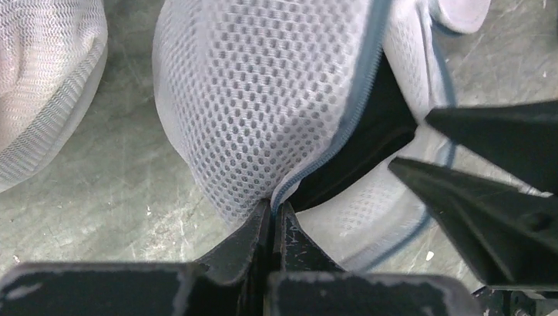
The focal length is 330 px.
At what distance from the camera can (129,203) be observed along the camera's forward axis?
21.2 centimetres

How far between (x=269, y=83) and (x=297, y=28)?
0.070 feet

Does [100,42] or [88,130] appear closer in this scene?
[100,42]

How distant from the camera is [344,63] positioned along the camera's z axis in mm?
112

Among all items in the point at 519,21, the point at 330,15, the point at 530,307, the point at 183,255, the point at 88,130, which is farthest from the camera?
the point at 530,307

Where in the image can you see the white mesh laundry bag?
[257,80]

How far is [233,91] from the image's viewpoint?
4.95 inches

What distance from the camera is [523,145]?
0.517 feet

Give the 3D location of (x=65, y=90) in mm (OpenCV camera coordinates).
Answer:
(-80, -25, 127)

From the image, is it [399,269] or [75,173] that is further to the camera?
[399,269]

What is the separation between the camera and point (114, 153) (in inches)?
8.01

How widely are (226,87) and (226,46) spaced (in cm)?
1.5

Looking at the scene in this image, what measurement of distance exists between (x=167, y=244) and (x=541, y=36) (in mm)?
386

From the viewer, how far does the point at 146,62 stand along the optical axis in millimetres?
201

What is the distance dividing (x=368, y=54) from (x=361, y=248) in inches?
4.07

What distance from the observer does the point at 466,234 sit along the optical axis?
0.163m

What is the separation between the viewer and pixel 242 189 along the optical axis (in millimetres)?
136

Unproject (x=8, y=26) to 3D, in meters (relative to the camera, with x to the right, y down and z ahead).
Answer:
(-0.083, -0.040, 0.105)
